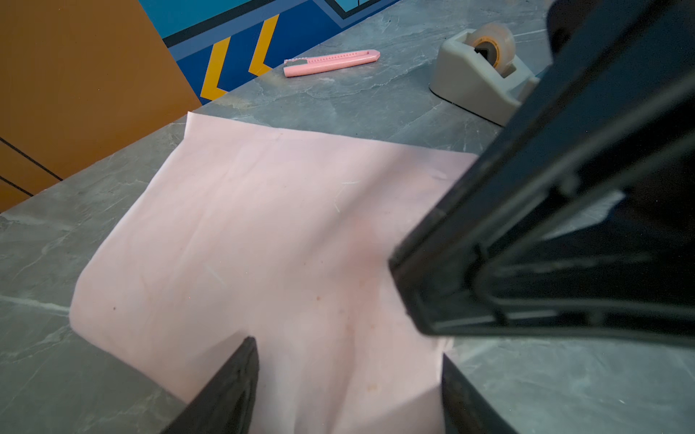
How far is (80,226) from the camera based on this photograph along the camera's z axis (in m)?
0.259

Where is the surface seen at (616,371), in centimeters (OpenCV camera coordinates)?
(16.1, 8.6, 14.1)

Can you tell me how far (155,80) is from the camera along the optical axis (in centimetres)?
32.6

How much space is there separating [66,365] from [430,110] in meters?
0.396

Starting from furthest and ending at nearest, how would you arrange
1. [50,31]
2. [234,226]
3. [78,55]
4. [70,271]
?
[78,55] > [50,31] > [70,271] > [234,226]

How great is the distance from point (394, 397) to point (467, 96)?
28.6cm

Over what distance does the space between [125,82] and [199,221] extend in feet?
0.996

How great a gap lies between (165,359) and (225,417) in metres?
0.058

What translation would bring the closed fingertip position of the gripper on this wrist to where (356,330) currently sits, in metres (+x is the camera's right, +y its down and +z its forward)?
(0.007, -0.010, -0.003)

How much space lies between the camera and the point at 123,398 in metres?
0.167

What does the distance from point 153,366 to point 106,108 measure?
353 millimetres

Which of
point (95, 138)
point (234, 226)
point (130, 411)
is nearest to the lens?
point (234, 226)

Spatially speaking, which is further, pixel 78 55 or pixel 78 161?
pixel 78 161

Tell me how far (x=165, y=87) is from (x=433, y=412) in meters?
0.435

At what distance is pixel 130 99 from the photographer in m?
0.321

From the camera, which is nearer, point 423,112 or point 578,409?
point 578,409

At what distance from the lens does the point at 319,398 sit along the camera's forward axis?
3.35 inches

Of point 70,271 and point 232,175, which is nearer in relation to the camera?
point 232,175

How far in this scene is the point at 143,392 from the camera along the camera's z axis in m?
0.167

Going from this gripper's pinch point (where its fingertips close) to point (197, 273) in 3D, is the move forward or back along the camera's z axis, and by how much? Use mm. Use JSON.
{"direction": "forward", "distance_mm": 27}

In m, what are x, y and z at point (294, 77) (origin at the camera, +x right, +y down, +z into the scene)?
(-0.067, -0.190, 0.367)

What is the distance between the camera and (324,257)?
0.114 metres

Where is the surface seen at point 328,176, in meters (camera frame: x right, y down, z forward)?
(-0.006, -0.019, 0.138)

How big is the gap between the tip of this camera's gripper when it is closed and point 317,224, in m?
0.055

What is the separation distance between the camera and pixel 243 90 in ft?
1.196

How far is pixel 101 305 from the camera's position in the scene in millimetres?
124

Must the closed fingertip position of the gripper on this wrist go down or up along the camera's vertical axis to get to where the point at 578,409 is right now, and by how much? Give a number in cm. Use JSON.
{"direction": "down", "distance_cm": 5.1}
